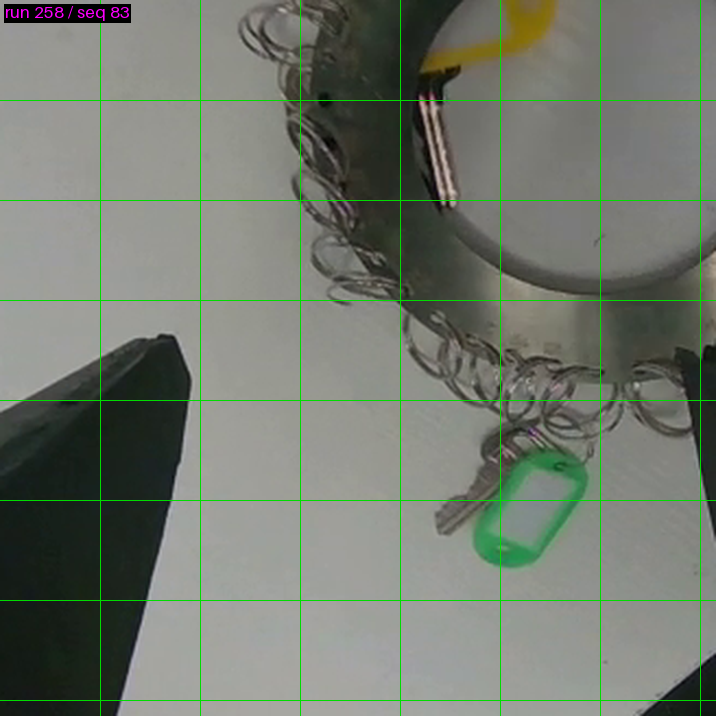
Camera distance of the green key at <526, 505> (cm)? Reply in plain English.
The depth of the green key at <526, 505> is 28.4cm.

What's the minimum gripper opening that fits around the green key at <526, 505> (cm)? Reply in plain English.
Side to side, the width of the green key at <526, 505> is about 2.3cm.

